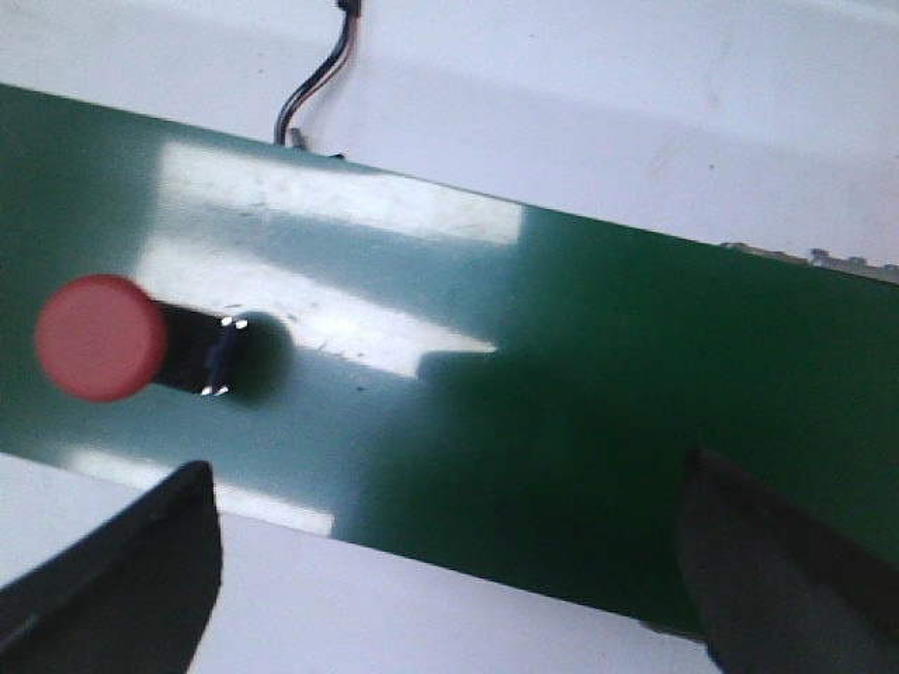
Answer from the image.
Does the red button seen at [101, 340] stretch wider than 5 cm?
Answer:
No.
